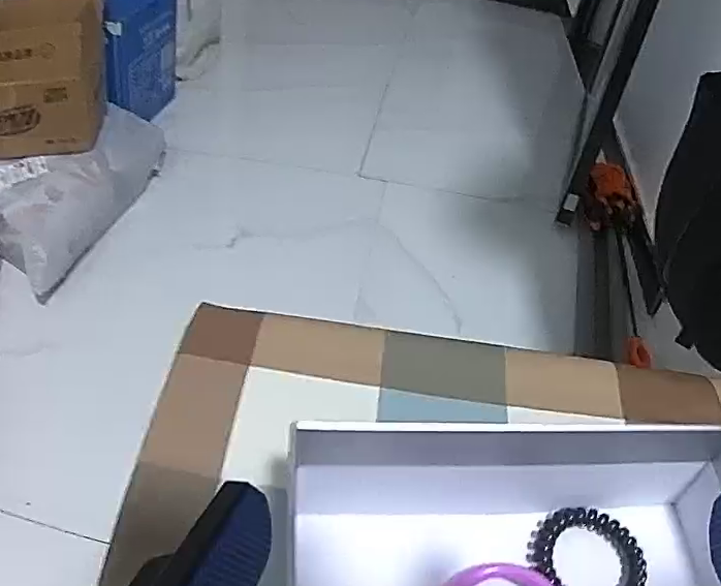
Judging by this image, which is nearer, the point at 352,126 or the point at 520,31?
the point at 352,126

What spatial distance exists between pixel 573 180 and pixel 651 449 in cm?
92.1

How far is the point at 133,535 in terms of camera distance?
23.2 cm

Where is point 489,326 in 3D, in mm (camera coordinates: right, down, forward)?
(194, 50, 950)

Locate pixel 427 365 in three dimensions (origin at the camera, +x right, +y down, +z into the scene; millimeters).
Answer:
(33, 36, 317)

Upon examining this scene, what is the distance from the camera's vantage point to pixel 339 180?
3.911 ft

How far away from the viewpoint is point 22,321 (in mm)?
852

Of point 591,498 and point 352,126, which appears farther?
point 352,126

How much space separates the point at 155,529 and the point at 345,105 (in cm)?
128.6

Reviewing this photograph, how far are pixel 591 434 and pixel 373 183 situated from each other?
39.86 inches

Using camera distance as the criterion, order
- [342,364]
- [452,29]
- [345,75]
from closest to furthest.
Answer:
[342,364], [345,75], [452,29]

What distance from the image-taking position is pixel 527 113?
151.2 centimetres

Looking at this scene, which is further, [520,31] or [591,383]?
[520,31]

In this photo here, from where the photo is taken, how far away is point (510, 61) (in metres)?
1.76

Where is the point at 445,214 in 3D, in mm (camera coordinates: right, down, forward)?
(152, -143, 1144)

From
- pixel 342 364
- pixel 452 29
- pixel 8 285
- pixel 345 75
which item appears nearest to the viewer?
pixel 342 364

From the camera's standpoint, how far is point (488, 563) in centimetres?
22.9

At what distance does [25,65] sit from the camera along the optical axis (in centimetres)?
83.1

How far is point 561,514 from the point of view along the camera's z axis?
0.25m

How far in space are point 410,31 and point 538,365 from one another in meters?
1.72

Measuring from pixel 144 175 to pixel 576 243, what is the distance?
31.33 inches

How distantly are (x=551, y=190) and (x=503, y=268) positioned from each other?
0.987ft

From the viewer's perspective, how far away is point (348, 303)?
0.95 metres
